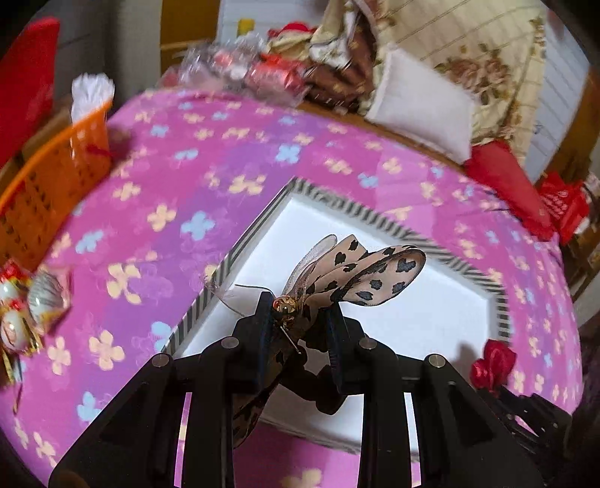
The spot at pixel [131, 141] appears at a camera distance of 31 centimeters.
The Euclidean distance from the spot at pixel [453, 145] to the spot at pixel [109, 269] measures 91 centimeters.
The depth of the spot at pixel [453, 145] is 59 centimeters.
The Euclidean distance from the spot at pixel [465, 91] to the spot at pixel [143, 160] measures 108 centimeters.
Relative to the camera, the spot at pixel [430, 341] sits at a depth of 20 centimeters.
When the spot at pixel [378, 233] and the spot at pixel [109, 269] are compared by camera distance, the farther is the spot at pixel [378, 233].
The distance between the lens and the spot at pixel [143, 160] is 30 centimeters.
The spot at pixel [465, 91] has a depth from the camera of 58 centimeters.
